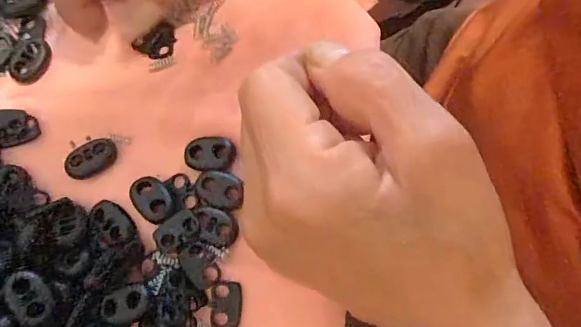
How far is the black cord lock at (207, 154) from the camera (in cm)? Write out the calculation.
Edge pixels: (184, 153), (236, 153)
Physical span: about 2.2 cm
Span in pixels = 236 - 184 = 52 px
Focal length: about 470 px
Distance from the camera = focal length * physical span / span in pixels = 470 * 2.2 / 52 = 19.9 cm
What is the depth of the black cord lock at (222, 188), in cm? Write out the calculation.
Edge pixels: (195, 190), (243, 190)
Physical span: about 2.0 cm
Span in pixels = 243 - 195 = 48 px
Distance from the camera = focal length * physical span / span in pixels = 470 * 2.0 / 48 = 19.6 cm
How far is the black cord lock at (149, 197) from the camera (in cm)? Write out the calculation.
Edge pixels: (136, 180), (166, 219)
Physical span: about 2.0 cm
Span in pixels = sqrt((166 - 136)^2 + (219 - 180)^2) = 49 px
Distance from the camera = focal length * physical span / span in pixels = 470 * 2.0 / 49 = 19.2 cm
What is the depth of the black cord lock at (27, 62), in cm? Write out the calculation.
Edge pixels: (29, 39), (29, 84)
Physical span: about 2.1 cm
Span in pixels = 84 - 39 = 45 px
Distance from the camera = focal length * physical span / span in pixels = 470 * 2.1 / 45 = 21.9 cm
